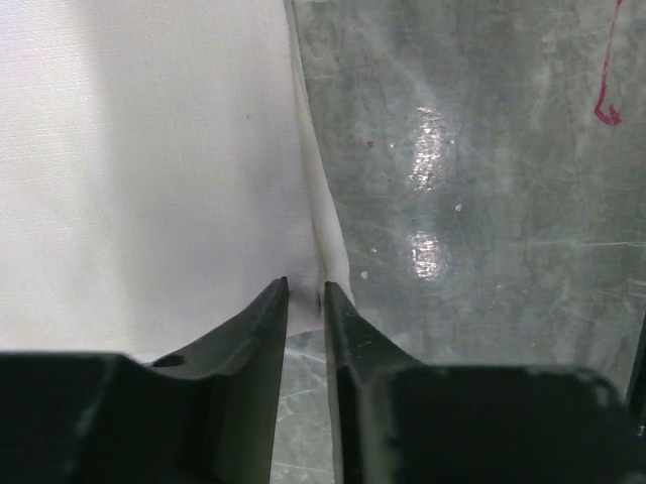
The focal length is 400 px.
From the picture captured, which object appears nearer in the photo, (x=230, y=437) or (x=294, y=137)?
(x=230, y=437)

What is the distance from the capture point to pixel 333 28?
0.425 feet

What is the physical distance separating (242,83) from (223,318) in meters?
0.091

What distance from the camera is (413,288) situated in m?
0.162

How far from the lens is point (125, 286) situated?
160 mm

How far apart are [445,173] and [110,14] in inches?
4.90

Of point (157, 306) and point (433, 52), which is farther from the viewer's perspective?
point (157, 306)

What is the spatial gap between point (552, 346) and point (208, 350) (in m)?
0.154

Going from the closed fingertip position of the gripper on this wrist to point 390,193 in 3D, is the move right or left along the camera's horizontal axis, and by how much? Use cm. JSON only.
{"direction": "right", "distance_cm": 3.2}

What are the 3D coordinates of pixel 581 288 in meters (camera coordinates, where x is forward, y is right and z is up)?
(0.161, 0.107, -0.018)

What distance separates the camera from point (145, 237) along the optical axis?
151 mm

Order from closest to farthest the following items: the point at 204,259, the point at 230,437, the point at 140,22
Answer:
the point at 230,437 → the point at 140,22 → the point at 204,259

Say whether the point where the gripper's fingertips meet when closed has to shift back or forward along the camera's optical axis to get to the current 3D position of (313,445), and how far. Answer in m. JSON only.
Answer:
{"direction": "forward", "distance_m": 0.042}

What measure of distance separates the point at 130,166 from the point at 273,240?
0.058 meters

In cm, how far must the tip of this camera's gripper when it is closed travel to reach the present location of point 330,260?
1.6

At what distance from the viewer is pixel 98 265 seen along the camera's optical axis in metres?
0.156

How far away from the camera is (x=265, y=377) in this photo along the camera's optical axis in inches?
3.67

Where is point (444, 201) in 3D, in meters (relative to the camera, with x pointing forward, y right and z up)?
(0.149, 0.046, 0.016)

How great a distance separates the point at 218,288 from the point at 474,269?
0.103 m

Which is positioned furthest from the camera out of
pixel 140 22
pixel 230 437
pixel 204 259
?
pixel 204 259

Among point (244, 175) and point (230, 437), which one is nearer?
point (230, 437)

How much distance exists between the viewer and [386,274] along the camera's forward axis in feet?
0.523

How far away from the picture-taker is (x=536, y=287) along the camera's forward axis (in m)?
0.161

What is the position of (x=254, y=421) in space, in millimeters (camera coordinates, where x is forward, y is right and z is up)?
(79, -13, -36)

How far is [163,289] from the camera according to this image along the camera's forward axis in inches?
6.28

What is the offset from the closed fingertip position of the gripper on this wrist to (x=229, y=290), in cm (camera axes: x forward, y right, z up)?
(0.9, -3.1, -0.1)

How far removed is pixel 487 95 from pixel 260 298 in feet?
0.339
